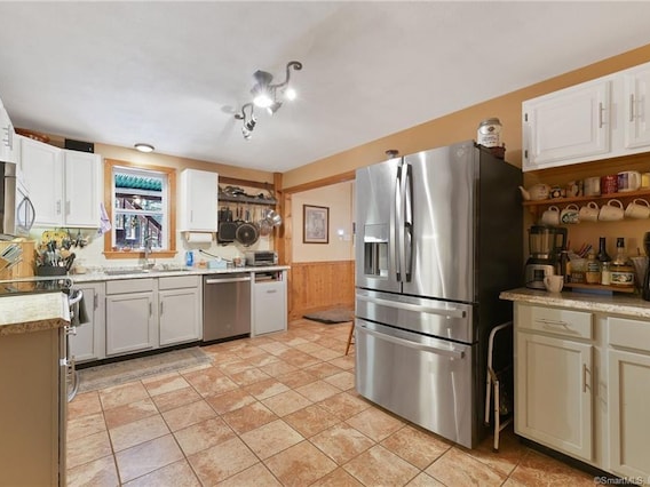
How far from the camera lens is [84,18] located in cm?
162

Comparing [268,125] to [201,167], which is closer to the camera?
[268,125]

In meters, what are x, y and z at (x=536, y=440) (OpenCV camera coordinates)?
(1.21, 1.13, 1.80)

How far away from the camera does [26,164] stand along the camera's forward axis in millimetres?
2876

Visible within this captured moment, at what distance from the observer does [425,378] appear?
6.63 ft

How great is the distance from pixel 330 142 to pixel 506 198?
2.04 m

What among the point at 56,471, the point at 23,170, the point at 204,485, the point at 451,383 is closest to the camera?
the point at 56,471

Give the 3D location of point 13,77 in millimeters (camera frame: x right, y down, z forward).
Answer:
(-2133, -1138, 2152)

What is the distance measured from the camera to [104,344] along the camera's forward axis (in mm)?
3142

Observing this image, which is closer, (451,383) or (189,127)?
(451,383)

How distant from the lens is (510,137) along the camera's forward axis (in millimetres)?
2354

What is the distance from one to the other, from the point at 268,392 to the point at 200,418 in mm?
559

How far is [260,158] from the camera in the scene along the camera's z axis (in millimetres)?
4226

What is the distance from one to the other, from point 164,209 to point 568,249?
427 centimetres

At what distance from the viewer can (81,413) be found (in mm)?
2263

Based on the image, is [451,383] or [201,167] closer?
[451,383]

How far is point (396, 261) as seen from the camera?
215 cm

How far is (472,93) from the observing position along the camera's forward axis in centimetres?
236

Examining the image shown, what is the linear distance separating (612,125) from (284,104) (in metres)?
2.18

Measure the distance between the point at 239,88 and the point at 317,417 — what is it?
2441 millimetres

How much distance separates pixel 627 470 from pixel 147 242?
4.55 m

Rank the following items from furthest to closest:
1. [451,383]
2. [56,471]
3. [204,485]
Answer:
[451,383] > [204,485] > [56,471]

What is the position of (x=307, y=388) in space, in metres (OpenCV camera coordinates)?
(-0.15, 1.23, 2.68)
